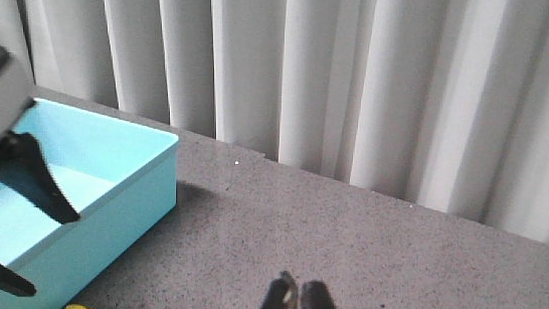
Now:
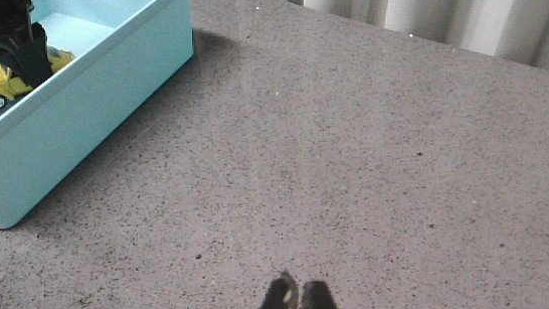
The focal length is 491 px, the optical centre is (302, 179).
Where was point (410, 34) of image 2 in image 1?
[372, 191]
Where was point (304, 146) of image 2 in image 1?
hidden
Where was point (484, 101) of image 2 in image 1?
[439, 255]
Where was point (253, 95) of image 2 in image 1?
[229, 244]
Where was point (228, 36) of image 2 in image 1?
[208, 188]
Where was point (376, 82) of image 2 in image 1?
[342, 234]
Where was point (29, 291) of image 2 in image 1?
out of view
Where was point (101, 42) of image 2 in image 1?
[94, 201]
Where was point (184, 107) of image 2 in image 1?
[163, 255]
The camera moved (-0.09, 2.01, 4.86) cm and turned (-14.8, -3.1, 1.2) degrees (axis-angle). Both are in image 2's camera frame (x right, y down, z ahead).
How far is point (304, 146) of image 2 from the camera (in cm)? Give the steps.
In image 1: hidden, so can't triangulate
Depth by eye ≈ 50.5 cm
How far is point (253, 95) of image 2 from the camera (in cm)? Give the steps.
In image 1: (229, 244)
Lens distortion: small
Corrected for the turn = (229, 244) rotated by (14.8, 3.1, -1.2) degrees = (256, 118)
Parallax in y = 118 − 95 = 23 px
Pixels from centre = 118 − 179 = -61 px
Depth = (focal length × move down − pixels from centre × move ahead) ÷ parallax = (491 × 2.01 − (-61) × 4.86) ÷ 23 = (986.91 − (-296.46)) ÷ 23 = 1283.37 ÷ 23 = 55.8 cm
